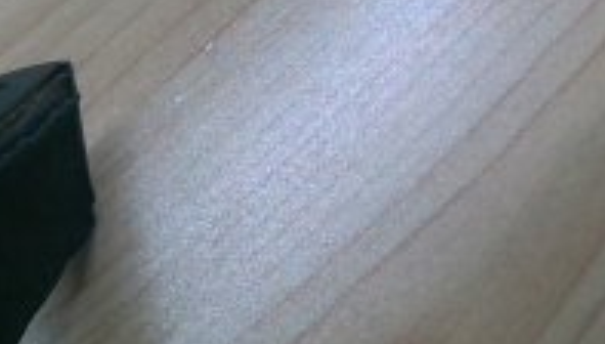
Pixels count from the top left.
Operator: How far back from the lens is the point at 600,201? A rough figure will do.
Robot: 98 mm
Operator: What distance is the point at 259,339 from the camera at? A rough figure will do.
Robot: 94 mm
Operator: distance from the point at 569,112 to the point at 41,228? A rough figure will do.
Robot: 77 mm
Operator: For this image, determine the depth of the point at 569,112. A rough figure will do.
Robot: 102 mm
